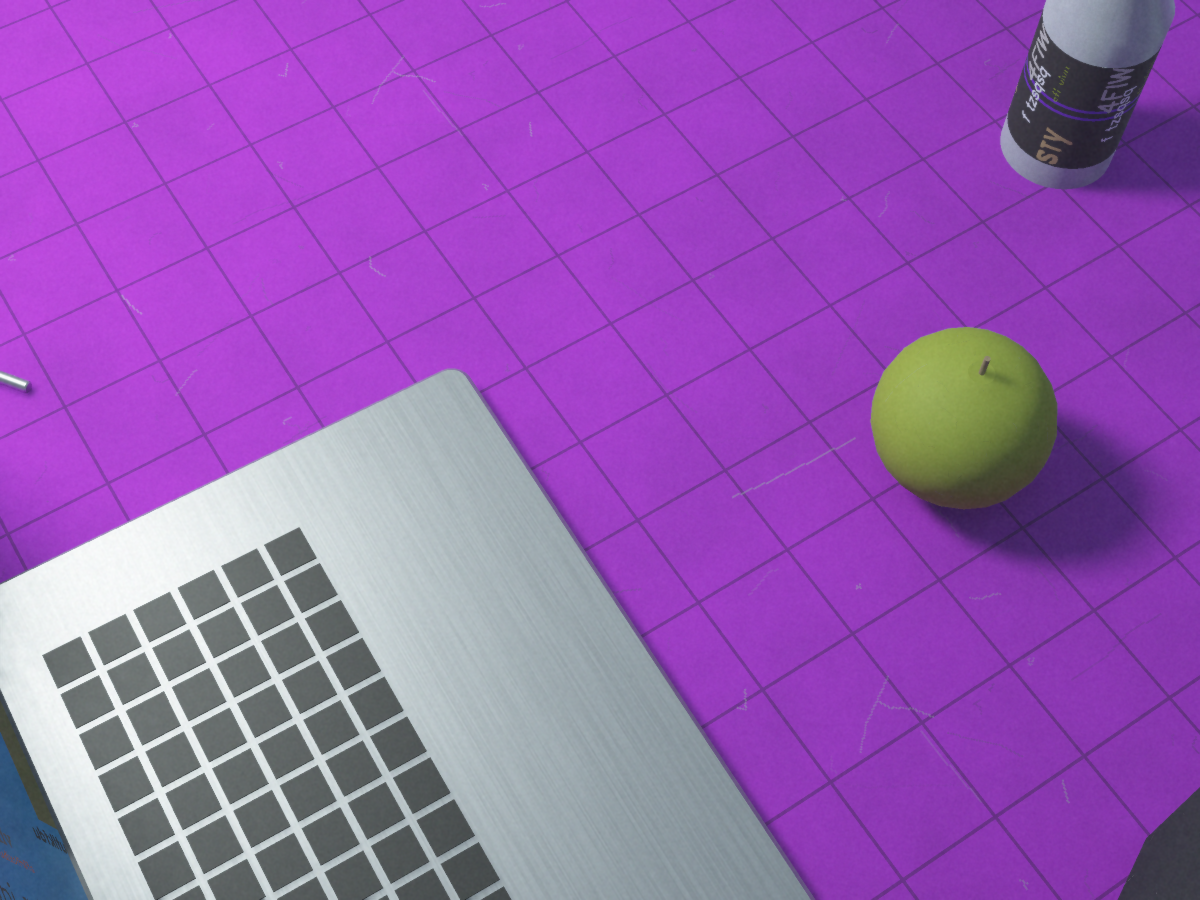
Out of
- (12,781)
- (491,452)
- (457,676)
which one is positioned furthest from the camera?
(491,452)

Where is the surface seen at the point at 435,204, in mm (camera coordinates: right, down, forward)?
(-78, -116, 764)

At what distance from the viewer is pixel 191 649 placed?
25.01 inches

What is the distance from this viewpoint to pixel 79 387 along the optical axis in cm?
71.0

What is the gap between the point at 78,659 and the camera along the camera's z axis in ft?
2.075

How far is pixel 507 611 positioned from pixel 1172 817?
0.260 metres

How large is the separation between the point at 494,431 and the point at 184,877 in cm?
21.8

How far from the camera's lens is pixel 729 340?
0.728 m

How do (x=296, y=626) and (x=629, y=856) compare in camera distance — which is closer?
(x=629, y=856)

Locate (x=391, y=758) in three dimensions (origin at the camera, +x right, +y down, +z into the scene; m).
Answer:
(-0.079, 0.117, 0.614)

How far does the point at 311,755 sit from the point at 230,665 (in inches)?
1.98

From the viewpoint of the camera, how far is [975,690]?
25.41 inches

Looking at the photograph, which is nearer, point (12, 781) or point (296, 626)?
point (12, 781)

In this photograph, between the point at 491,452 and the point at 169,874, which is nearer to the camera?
the point at 169,874

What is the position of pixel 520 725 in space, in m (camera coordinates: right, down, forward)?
(-0.031, 0.106, 0.623)

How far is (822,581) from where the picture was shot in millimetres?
669

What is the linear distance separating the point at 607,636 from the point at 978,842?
6.37 inches

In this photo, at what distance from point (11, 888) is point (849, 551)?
34.7cm

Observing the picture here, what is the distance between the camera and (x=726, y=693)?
0.643 metres

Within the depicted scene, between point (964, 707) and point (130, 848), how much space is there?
1.062 ft

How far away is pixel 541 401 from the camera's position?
0.710 meters

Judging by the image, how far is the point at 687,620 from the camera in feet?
2.162

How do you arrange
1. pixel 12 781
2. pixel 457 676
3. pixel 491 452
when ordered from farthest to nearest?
pixel 491 452 > pixel 457 676 > pixel 12 781
